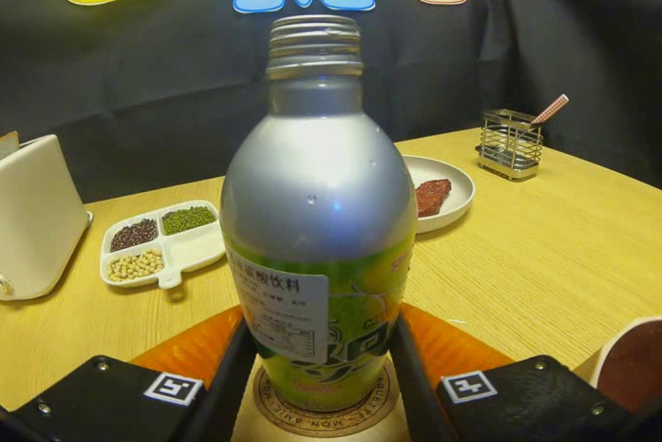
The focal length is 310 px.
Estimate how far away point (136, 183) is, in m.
0.509
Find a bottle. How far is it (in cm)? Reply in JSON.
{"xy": [317, 187], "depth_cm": 7.6}
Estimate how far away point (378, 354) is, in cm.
10.9
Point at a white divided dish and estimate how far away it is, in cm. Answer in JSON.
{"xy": [190, 249], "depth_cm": 29.4}
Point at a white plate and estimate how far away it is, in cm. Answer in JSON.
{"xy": [426, 168], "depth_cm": 43.8}
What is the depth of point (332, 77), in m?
0.080
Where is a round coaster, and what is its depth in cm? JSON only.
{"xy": [283, 413], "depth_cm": 11.7}
